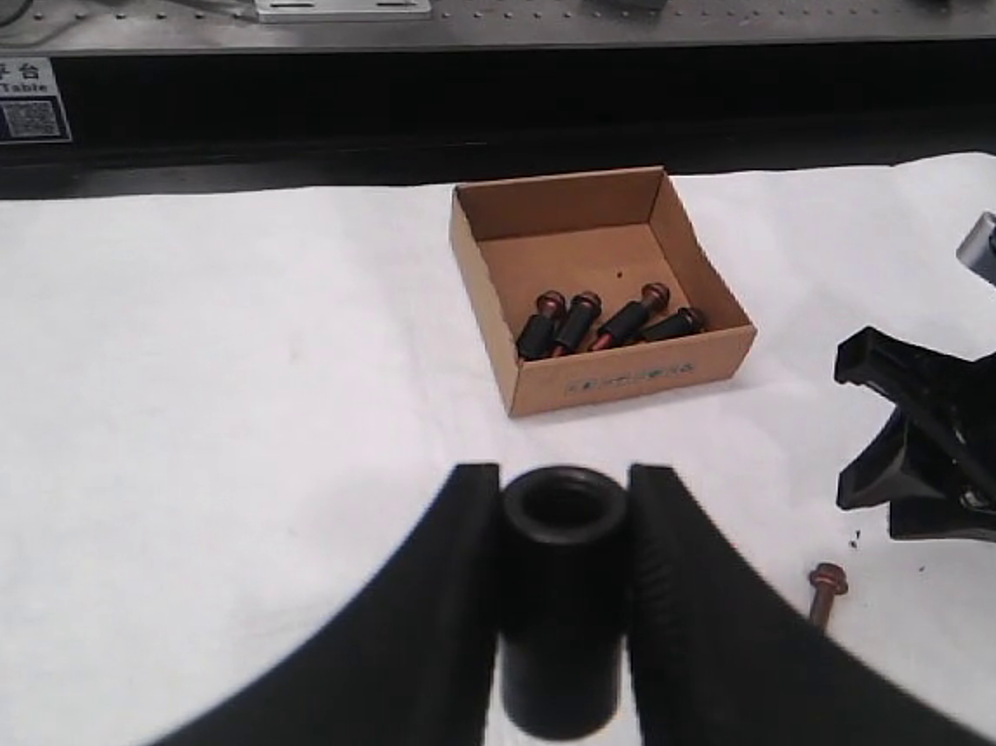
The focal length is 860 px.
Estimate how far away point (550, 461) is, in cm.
48.7
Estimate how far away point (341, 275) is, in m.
0.548
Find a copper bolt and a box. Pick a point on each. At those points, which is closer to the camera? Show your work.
Copper bolt: at (828, 578), depth ~ 46.0 cm
Box: at (609, 233), depth ~ 61.1 cm
Depths: 46.0 < 61.1
Closer: copper bolt
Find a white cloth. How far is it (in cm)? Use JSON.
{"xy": [245, 378], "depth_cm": 48.7}
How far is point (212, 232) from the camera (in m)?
0.553
